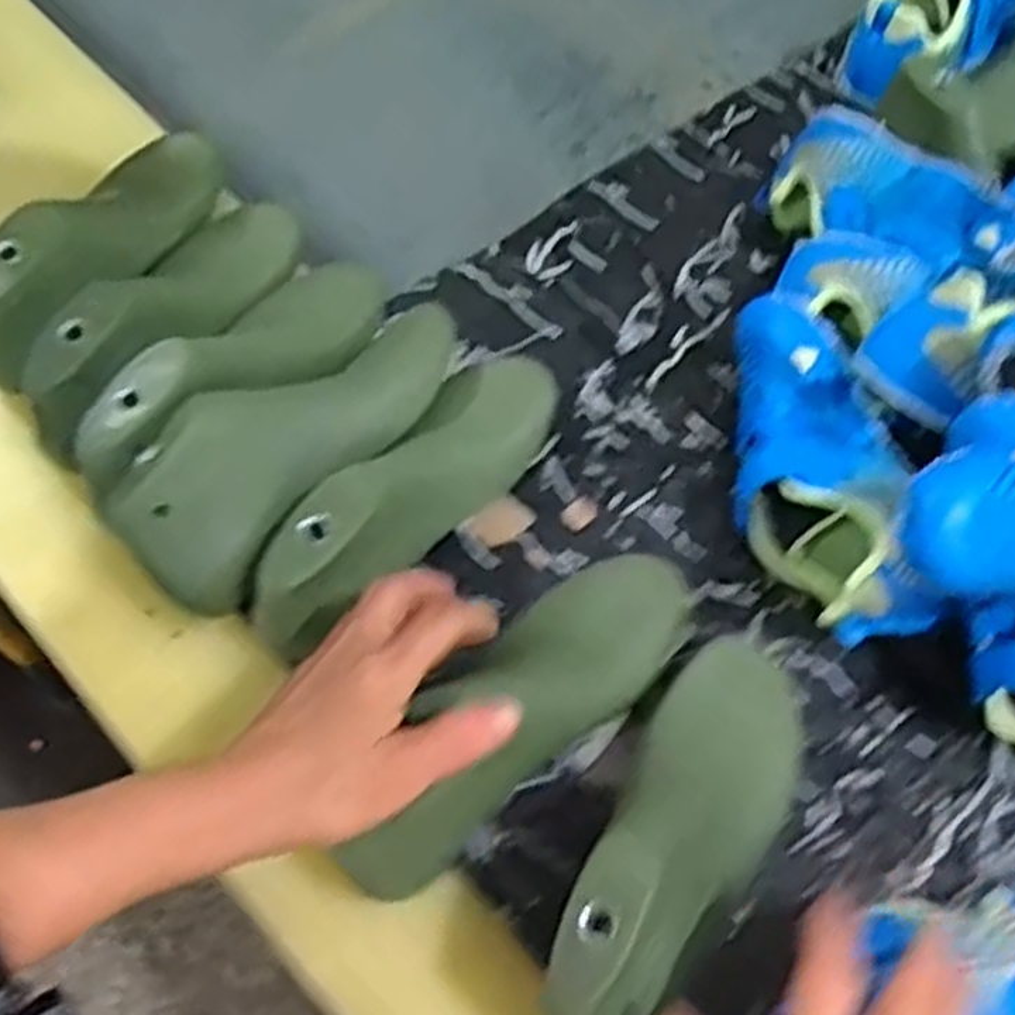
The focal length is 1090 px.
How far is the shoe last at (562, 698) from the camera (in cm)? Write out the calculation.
Edges: (340, 864), (675, 567)
True span ~ 22.1 cm
Span in pixels = sqrt((675 - 340)**2 + (864 - 567)**2) = 448 px
Distance = focal length * true span / span in pixels = 1090 * 22.1 / 448 = 53.8 cm
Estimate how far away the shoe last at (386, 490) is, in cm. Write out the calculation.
Edges: (250, 620), (553, 376)
True span ~ 21.2 cm
Span in pixels = sqrt((553 - 250)**2 + (620 - 376)**2) = 389 px
Distance = focal length * true span / span in pixels = 1090 * 21.2 / 389 = 59.4 cm
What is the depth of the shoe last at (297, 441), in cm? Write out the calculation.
Edges: (437, 305), (165, 591)
True span ~ 21.2 cm
Span in pixels = sqrt((437 - 165)**2 + (591 - 305)**2) = 395 px
Distance = focal length * true span / span in pixels = 1090 * 21.2 / 395 = 58.5 cm
